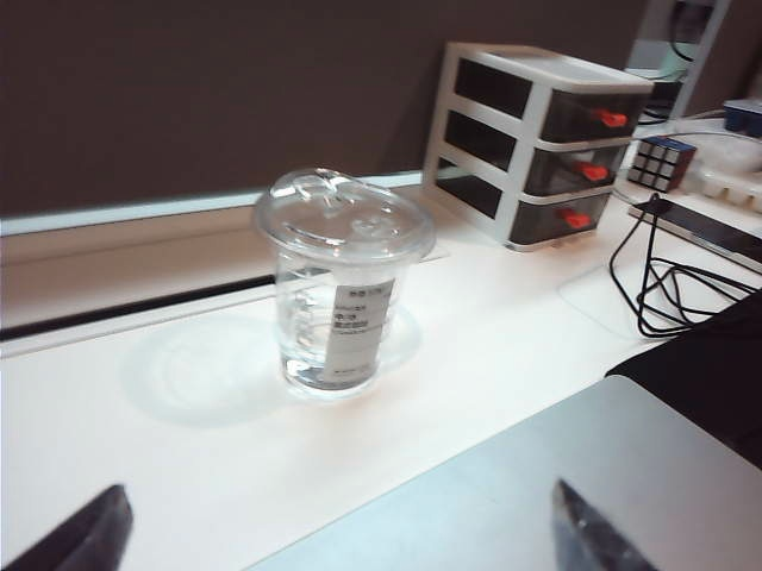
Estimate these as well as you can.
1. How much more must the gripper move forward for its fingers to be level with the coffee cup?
16.7 cm
